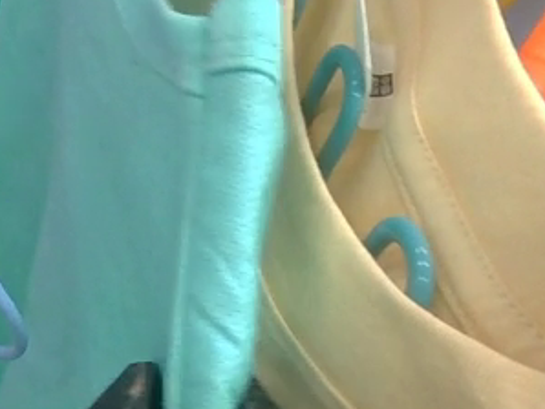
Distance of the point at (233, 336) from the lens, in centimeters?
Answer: 11.4 cm.
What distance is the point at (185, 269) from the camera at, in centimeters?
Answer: 11.8 cm.
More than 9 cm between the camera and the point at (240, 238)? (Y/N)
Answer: Y.
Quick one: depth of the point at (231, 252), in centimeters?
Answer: 11.7 cm.
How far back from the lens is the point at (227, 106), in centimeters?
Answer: 12.4 cm.
